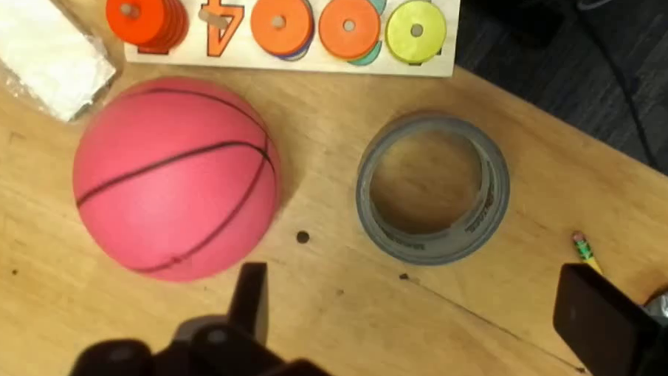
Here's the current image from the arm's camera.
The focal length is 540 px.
the grey tape roll near x=432, y=189 distance from lens ... 38 cm
farther one between the surface at x=653, y=93 and the wooden counting toy near x=291, y=26 ... the surface at x=653, y=93
closest to lens, the surface at x=561, y=38 or the surface at x=356, y=284 ... the surface at x=356, y=284
depth to the surface at x=186, y=284 ... 40 cm
the surface at x=26, y=66 camera depth ... 35 cm
depth at the surface at x=513, y=120 ... 36 cm
